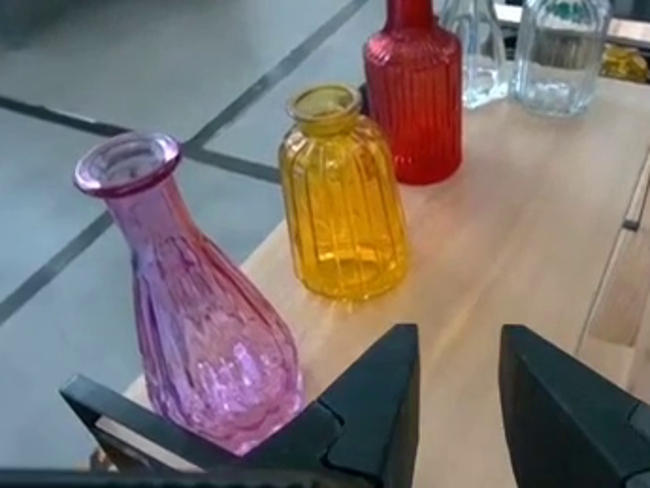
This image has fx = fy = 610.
If this image had been mistakenly mirrored left-to-right, on which side of the amber-yellow vase near (334, 157) would the pink vase near (215, 343) appear, left or right?

Right.

Which way in the image would the pink vase near (215, 343) need to slide to cover the amber-yellow vase near (334, 157), right or left?

Right.

